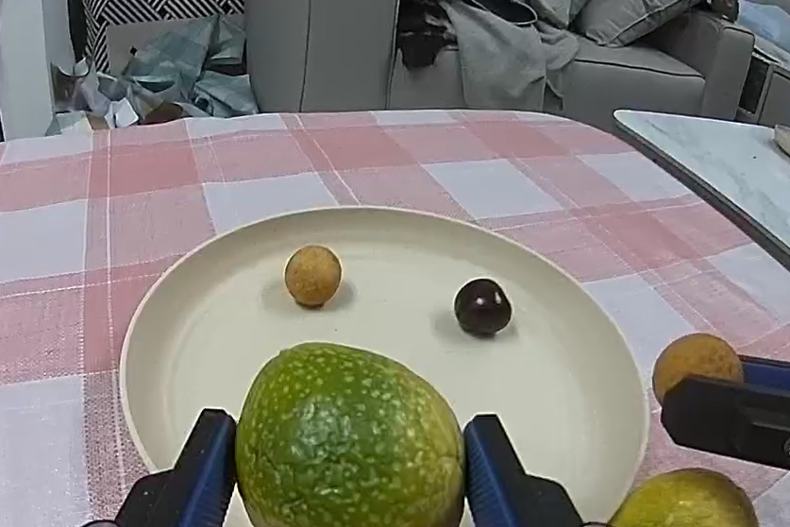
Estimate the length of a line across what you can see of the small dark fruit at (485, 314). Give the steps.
Real span: about 2.5 cm
Edges: (465, 284), (497, 332)
Apparent span = sqrt((497 - 465)^2 + (332 - 284)^2) = 58 px
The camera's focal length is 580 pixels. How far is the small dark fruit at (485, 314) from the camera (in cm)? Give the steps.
Distance from the camera = focal length * real span / apparent span = 580 * 2.5 / 58 = 25.0 cm
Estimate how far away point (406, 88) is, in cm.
110.4
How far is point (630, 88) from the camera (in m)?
1.258
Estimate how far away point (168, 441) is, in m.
0.183
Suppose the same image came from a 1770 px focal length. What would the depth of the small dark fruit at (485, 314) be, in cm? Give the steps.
Distance from the camera = focal length * real span / apparent span = 1770 * 2.5 / 58 = 76.3 cm
